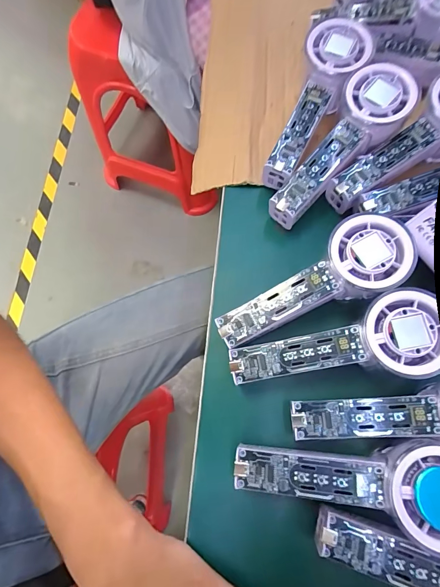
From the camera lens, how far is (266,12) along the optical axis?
1.187 feet

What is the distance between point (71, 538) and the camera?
0.785 feet

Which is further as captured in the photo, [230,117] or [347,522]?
[230,117]

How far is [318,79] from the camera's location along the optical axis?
0.299 meters

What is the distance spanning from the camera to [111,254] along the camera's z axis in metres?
1.132

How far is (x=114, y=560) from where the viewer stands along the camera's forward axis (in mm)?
230

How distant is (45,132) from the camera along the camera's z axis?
4.800 ft

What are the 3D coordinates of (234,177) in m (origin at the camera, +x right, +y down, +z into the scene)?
(0.013, -0.107, 0.316)

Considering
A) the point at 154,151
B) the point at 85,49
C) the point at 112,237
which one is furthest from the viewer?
the point at 154,151

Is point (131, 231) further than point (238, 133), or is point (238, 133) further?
point (131, 231)

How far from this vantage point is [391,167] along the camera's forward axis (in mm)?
281

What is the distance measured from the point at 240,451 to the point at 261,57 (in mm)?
372

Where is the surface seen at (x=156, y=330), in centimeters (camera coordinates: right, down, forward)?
(-8.7, 5.1, 47.0)

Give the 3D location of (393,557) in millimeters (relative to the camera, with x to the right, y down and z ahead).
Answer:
(103, 156, 202)

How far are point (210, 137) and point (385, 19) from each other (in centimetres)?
19.3

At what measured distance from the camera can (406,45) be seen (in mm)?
318

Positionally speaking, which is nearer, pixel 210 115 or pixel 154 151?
pixel 210 115

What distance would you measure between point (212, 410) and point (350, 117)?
0.263 meters

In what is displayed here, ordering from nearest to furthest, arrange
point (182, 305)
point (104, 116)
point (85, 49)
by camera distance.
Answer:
point (182, 305) < point (85, 49) < point (104, 116)

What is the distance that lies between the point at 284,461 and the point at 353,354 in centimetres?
8.4

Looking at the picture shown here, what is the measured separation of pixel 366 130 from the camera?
279 millimetres

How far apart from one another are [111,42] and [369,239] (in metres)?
0.786

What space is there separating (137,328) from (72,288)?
0.724 m
